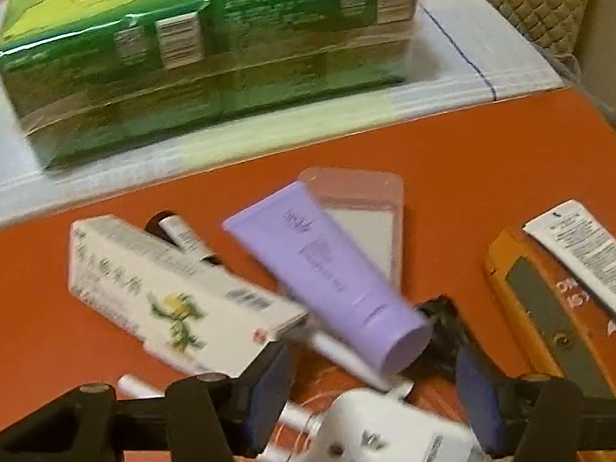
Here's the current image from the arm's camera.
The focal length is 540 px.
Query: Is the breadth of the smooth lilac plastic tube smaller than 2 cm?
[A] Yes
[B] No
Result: [B] No
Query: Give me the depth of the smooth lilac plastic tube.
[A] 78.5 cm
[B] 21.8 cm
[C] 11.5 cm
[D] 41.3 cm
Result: [B] 21.8 cm
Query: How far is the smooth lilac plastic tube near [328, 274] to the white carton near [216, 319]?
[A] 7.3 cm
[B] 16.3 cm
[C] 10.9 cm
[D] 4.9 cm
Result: [D] 4.9 cm
